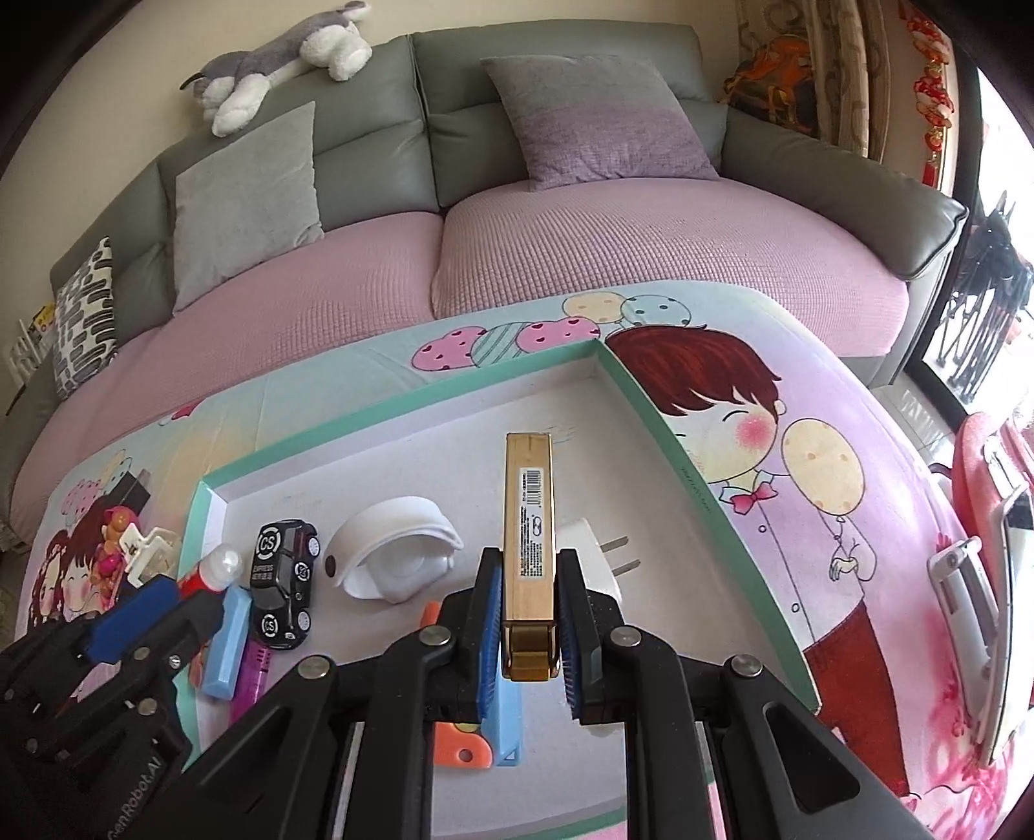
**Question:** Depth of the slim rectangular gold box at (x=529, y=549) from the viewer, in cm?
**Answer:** 10.9 centimetres

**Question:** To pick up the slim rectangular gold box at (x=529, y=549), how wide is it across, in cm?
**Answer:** 1.4 centimetres

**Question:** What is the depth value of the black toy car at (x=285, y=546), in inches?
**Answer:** 6.9 inches

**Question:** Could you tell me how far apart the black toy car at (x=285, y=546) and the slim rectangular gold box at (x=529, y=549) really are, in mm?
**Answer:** 143 millimetres

